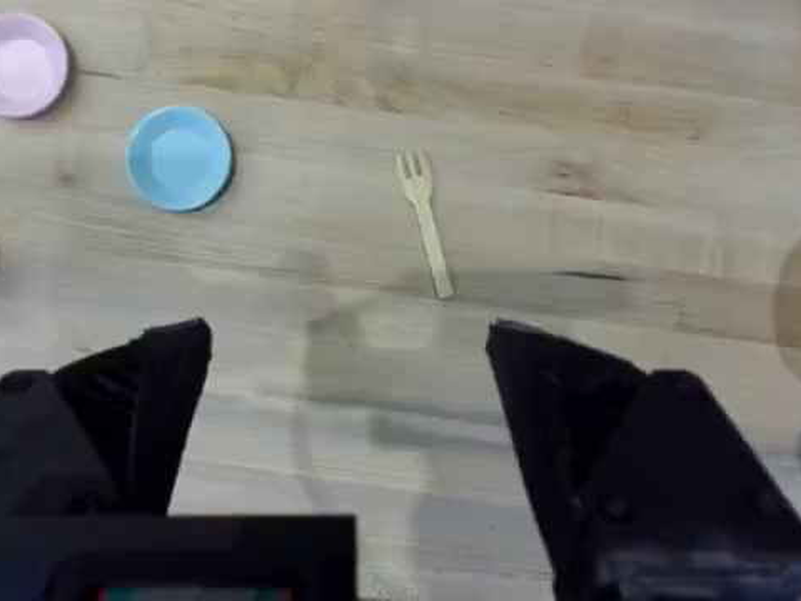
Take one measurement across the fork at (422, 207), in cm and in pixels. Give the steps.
True size ≈ 11.6 cm
Endpoints: (408, 151), (445, 298)
Apparent size = √((445 − 408)² + (298 − 151)²) = 152 px
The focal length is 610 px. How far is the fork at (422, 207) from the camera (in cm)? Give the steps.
Distance from the camera = focal length × true size / apparent size = 610 × 11.6 / 152 = 46.6 cm
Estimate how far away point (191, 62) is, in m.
0.469
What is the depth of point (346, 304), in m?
0.467
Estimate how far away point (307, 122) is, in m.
0.469
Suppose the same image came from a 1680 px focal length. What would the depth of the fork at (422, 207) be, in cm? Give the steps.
Distance from the camera = focal length × true size / apparent size = 1680 × 11.6 / 152 = 128.2 cm
